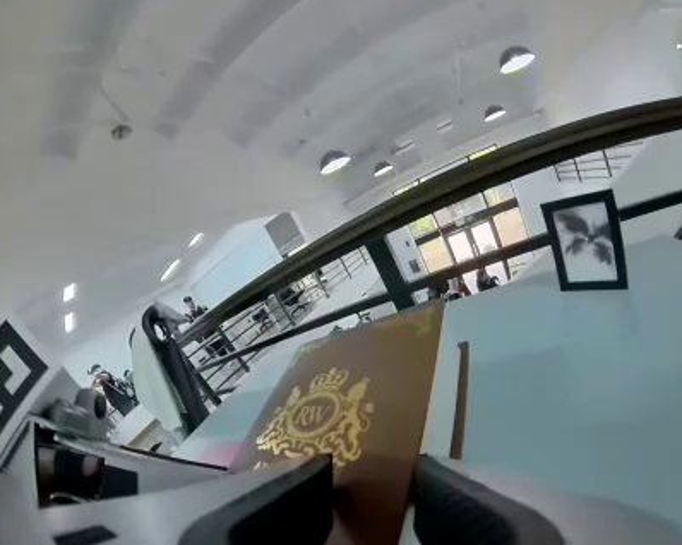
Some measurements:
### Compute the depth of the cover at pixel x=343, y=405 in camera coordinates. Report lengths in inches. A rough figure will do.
5 inches

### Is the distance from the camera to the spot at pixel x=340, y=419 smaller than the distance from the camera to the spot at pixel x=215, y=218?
yes

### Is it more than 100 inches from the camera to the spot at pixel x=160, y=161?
yes

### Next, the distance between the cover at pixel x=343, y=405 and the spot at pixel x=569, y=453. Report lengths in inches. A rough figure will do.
8 inches

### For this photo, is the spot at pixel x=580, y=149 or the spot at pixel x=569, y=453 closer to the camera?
the spot at pixel x=569, y=453

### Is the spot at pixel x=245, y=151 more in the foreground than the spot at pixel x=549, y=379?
no

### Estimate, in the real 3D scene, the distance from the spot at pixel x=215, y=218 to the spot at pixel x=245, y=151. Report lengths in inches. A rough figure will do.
64 inches

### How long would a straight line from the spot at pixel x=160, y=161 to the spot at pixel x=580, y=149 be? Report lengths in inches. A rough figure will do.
179 inches

